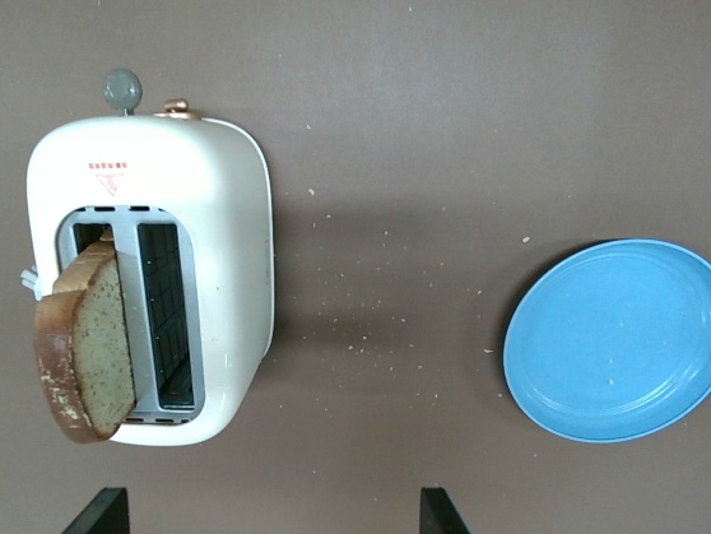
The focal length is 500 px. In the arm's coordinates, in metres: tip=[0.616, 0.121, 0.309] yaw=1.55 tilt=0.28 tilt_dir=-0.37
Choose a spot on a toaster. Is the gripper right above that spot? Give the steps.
Toaster: pixel (177, 179)
Where the gripper would land: (328, 260)
Error right in the picture ≈ -0.079 m
Error up in the picture ≈ 0.090 m
Picture right, in the arm's axes = (cos(yaw), sin(yaw)) = (cos(1.55), sin(1.55)) = (0.021, 1.000)
Picture up, in the arm's axes = (-sin(yaw), cos(yaw)) = (-1.000, 0.021)
Move = error right * picture right + error up * picture up = -0.079 * (0.021, 1.000) + 0.090 * (-1.000, 0.021) = (-0.092, -0.077) m
Goal = tip + move = (0.616, 0.121) + (-0.092, -0.077) = (0.524, 0.044) m
Distance to move = sqrt((-0.092)^2 + (-0.077)^2) = 0.120 m
Lined up (within 0.02 m)? 0.120 >= 0.02, so no
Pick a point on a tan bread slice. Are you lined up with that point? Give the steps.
Tan bread slice: pixel (83, 356)
Where the gripper would land: (328, 260)
Error right in the picture ≈ -0.119 m
Error up in the picture ≈ 0.005 m, ignoring height (the point only appears below the landing spot because of the viewpoint)
Picture right, in the arm's axes = (cos(yaw), sin(yaw)) = (cos(1.55), sin(1.55)) = (0.021, 1.000)
Picture up, in the arm's axes = (-sin(yaw), cos(yaw)) = (-1.000, 0.021)
Move = error right * picture right + error up * picture up = -0.119 * (0.021, 1.000) + 0.005 * (-1.000, 0.021) = (-0.007, -0.119) m
Goal = tip + move = (0.616, 0.121) + (-0.007, -0.119) = (0.609, 0.002) m
Distance to move = sqrt((-0.007)^2 + (-0.119)^2) = 0.119 m
Lined up (within 0.02 m)? 0.119 >= 0.02, so no
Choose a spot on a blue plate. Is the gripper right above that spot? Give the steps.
Blue plate: pixel (607, 343)
Where the gripper would land: (328, 260)
Error right in the picture ≈ 0.262 m
Error up in the picture ≈ -0.079 m
Picture right, in the arm's axes = (cos(yaw), sin(yaw)) = (cos(1.55), sin(1.55)) = (0.021, 1.000)
Picture up, in the arm's axes = (-sin(yaw), cos(yaw)) = (-1.000, 0.021)
Move = error right * picture right + error up * picture up = 0.262 * (0.021, 1.000) + (-0.079) * (-1.000, 0.021) = (0.085, 0.260) m
Goal = tip + move = (0.616, 0.121) + (0.085, 0.260) = (0.701, 0.381) m
Distance to move = sqrt(0.085^2 + 0.260^2) = 0.274 m
Lined up (within 0.02 m)? 0.274 >= 0.02, so no
